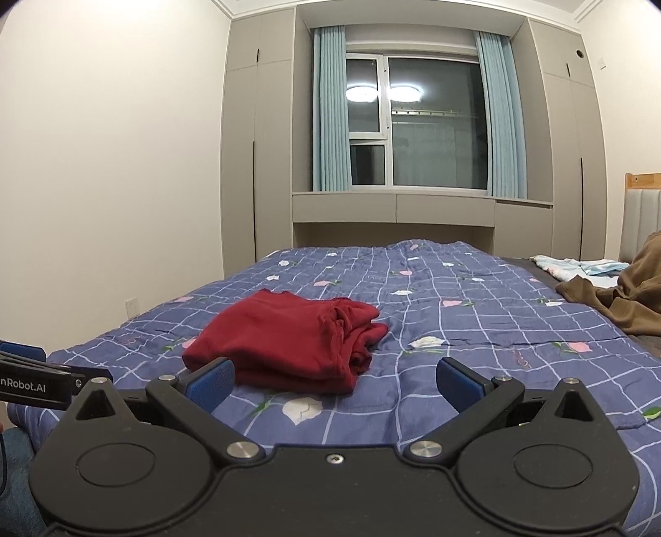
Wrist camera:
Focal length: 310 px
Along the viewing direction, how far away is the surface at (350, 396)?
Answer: 31 cm
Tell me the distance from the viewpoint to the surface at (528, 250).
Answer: 186 cm
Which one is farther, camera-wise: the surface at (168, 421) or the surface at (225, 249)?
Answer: The surface at (225, 249)
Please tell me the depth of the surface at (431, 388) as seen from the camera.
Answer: 29 cm
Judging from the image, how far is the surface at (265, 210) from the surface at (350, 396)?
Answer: 196 cm
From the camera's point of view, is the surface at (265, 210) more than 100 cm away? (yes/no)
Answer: Yes
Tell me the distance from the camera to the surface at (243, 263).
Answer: 223 cm
